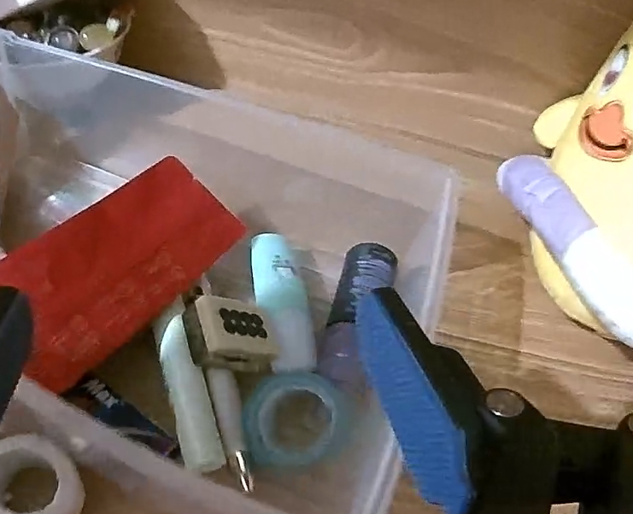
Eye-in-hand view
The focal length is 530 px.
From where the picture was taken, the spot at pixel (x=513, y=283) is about 29.3 centimeters away.
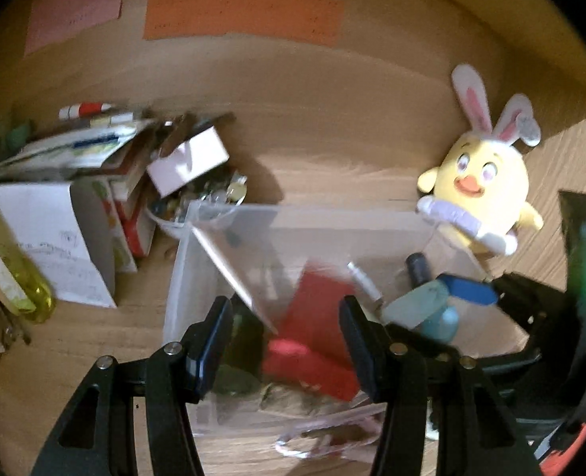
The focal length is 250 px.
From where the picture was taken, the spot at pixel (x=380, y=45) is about 21.1 centimeters away.
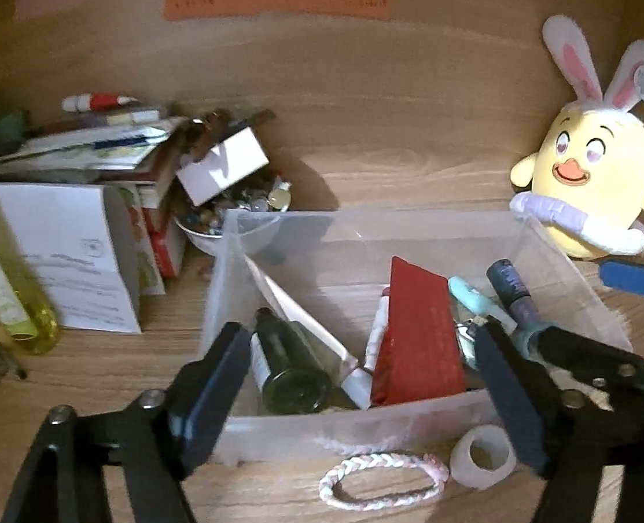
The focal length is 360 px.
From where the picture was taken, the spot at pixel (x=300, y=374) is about 18.9 centimeters away.
